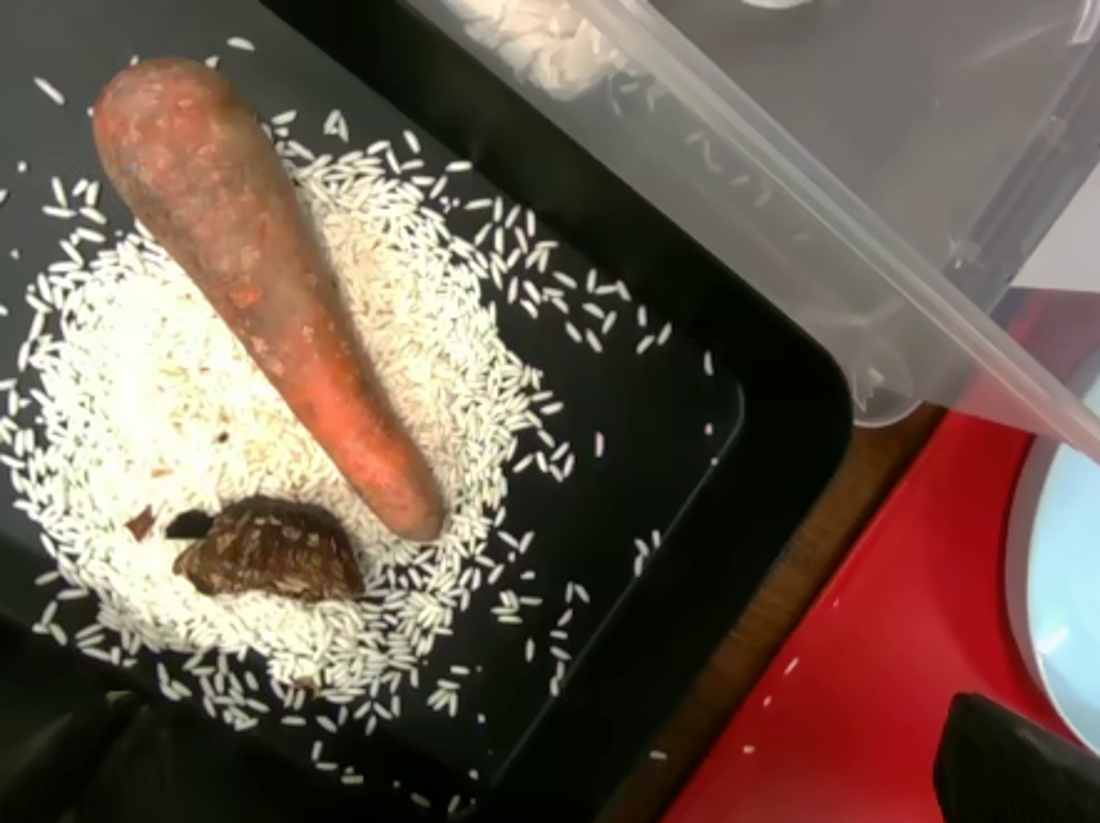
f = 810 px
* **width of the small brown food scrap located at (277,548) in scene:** 23 millimeters
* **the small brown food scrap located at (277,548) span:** 37 millimeters
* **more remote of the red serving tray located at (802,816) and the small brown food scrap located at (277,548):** the red serving tray
